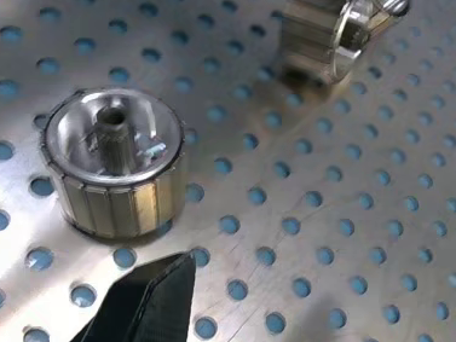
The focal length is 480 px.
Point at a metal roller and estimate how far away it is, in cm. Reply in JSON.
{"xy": [110, 145], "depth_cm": 11.8}
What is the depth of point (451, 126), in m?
0.219
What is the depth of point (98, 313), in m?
0.074
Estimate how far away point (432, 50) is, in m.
0.238
